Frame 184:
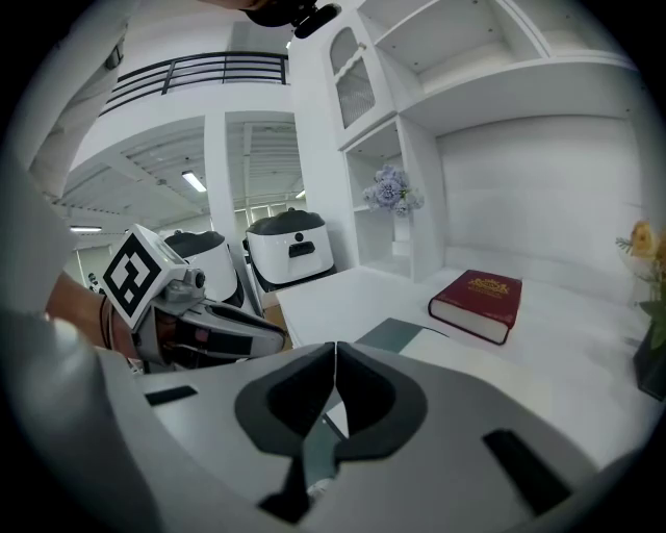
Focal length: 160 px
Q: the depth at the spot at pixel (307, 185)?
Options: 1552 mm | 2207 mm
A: 1552 mm
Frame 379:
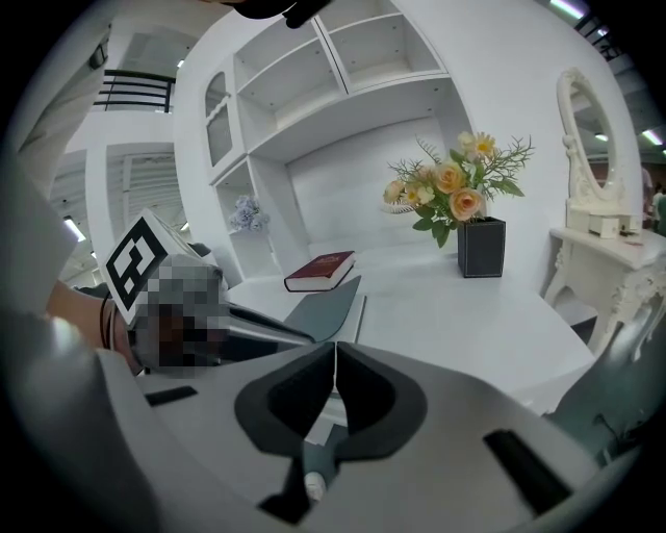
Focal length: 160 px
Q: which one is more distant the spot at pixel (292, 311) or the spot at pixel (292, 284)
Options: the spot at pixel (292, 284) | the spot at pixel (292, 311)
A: the spot at pixel (292, 284)
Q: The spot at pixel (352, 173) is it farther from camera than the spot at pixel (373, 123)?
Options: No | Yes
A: Yes
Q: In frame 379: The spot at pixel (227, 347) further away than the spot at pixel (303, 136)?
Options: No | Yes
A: No
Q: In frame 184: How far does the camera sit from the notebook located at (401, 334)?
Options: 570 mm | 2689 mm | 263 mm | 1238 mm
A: 263 mm
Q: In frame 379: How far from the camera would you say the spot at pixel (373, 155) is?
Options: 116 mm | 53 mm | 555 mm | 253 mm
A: 555 mm
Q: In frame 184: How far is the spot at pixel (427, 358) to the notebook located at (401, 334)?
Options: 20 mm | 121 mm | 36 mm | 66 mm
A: 66 mm
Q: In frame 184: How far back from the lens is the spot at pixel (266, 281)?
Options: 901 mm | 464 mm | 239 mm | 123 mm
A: 901 mm
